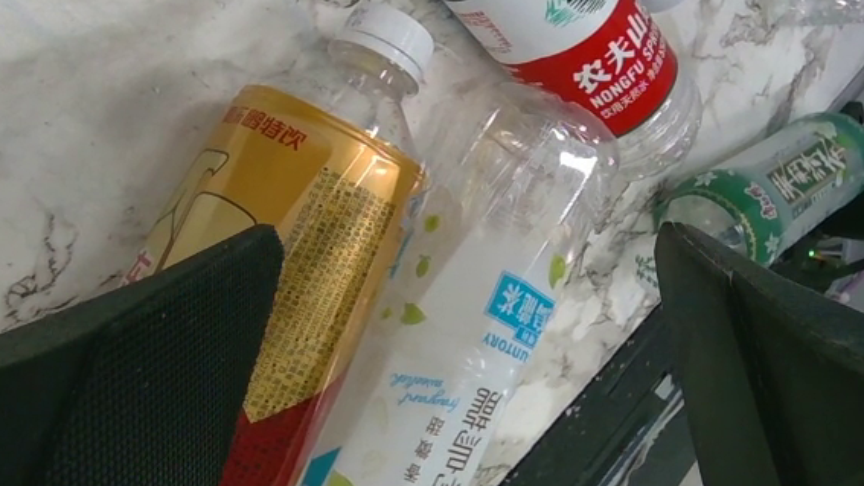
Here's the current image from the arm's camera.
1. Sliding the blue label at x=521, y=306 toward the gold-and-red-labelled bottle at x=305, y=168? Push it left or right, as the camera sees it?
Left.
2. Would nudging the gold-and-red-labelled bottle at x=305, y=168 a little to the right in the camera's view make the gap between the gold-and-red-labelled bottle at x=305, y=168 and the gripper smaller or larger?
Smaller.
